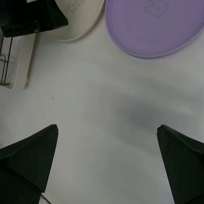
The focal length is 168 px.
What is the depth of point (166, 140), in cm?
12.6
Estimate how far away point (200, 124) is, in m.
0.280
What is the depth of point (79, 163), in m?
0.399
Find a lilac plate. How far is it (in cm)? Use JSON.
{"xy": [158, 25], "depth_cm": 30.7}
